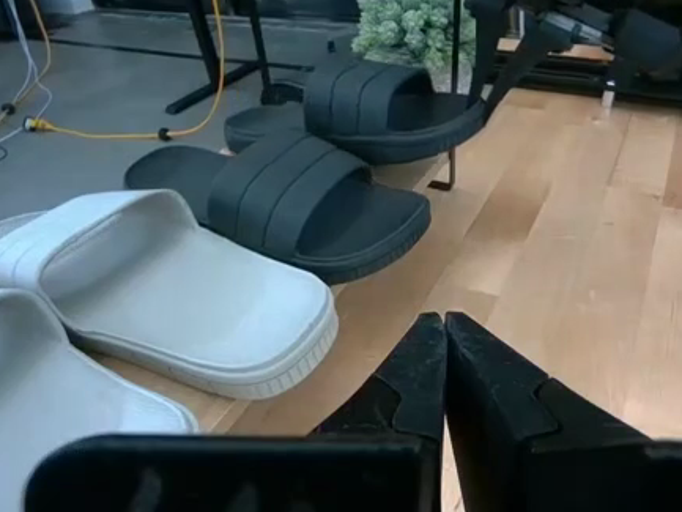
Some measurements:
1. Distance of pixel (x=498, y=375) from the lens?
7.2 cm
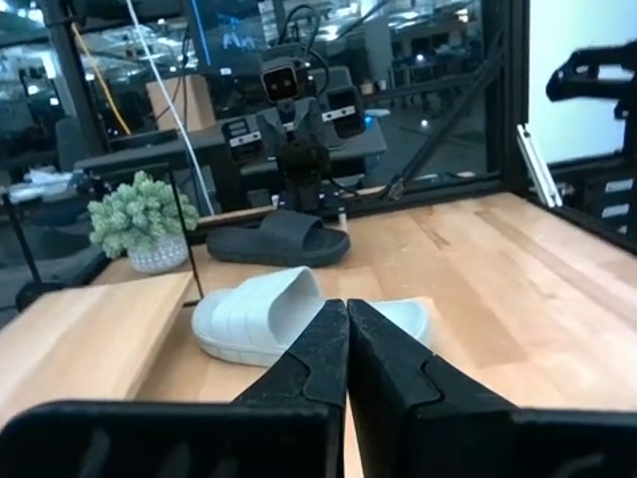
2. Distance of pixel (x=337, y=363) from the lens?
7.0 cm
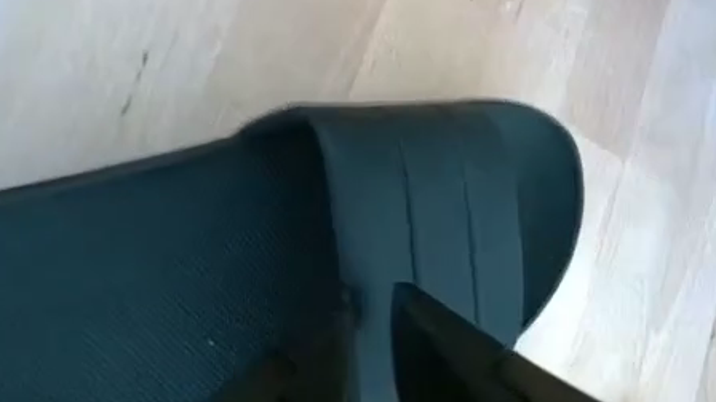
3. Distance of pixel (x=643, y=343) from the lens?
26.2 cm
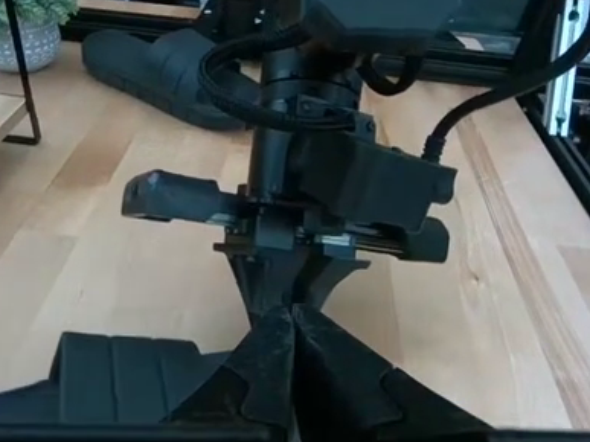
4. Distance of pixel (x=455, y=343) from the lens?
33.6 cm
